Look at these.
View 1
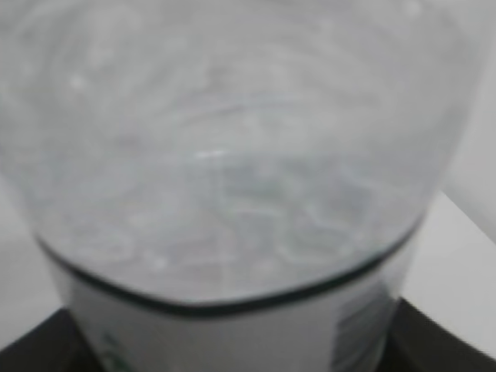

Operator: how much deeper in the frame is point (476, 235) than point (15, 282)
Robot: approximately 14.7 centimetres
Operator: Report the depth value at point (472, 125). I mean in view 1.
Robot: approximately 41.9 centimetres
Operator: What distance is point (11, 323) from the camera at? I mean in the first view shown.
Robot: approximately 26.1 centimetres
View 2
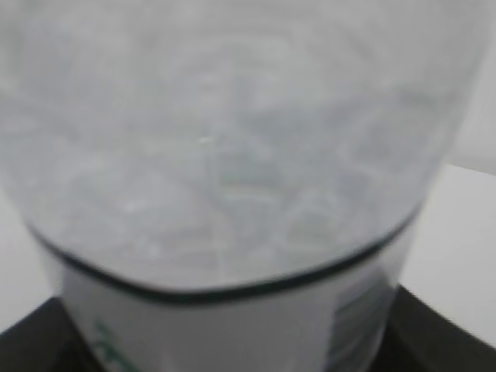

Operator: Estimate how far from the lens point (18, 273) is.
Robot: approximately 24.4 centimetres
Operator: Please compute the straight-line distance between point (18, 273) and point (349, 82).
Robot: approximately 23.8 centimetres
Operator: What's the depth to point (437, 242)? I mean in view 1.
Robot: approximately 40.6 centimetres
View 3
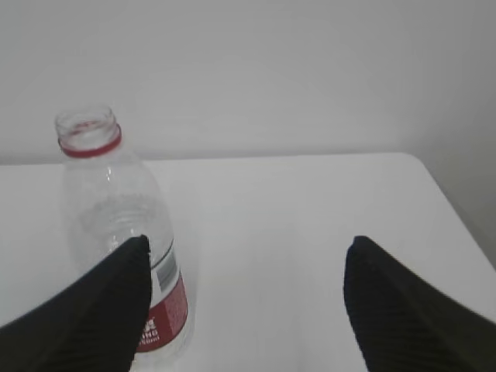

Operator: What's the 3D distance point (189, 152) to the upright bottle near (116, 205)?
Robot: approximately 33.2 centimetres
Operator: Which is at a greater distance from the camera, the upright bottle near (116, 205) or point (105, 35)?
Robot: point (105, 35)
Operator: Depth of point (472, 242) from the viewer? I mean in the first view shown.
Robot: approximately 41.7 centimetres
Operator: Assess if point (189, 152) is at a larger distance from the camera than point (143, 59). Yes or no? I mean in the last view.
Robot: yes
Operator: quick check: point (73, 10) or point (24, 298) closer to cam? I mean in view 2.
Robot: point (24, 298)
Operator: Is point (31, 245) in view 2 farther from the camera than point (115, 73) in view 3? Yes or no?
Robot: no
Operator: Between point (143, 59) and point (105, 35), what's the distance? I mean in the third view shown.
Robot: approximately 4.7 centimetres
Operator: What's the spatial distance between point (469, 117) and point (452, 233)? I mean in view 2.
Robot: approximately 9.4 centimetres
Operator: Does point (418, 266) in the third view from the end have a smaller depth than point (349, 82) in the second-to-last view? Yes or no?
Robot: no
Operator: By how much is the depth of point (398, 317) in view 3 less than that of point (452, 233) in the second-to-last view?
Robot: 20.8 centimetres
